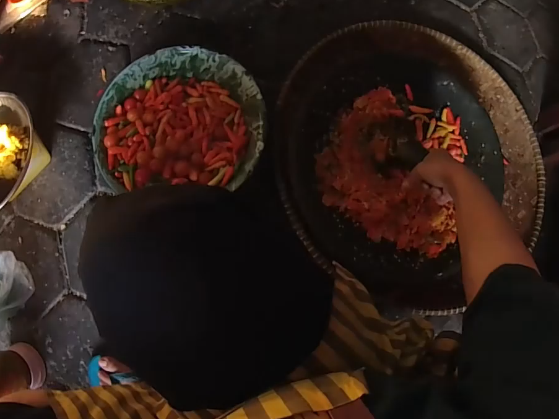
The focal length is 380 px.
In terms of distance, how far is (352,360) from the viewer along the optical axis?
0.308 metres

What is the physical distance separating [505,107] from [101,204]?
807 mm

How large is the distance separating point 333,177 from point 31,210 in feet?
1.923

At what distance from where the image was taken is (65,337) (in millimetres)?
621

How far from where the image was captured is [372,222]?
62.8 cm

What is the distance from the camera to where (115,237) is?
0.296 meters

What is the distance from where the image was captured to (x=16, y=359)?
552 millimetres

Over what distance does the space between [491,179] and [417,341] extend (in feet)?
1.348

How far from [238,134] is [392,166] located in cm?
28.1

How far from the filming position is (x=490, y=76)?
710 mm

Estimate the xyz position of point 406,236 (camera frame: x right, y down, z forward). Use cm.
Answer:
(21.7, 4.5, 62.7)

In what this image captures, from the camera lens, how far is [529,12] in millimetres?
781

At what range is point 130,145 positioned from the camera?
0.595m

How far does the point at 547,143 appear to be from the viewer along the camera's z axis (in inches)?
29.08

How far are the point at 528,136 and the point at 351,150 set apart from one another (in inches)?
17.00

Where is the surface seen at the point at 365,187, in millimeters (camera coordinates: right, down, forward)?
(147, -37, 639)

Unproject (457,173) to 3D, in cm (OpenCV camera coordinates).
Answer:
(24.1, -5.1, 47.5)

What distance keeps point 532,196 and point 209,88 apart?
2.282 feet
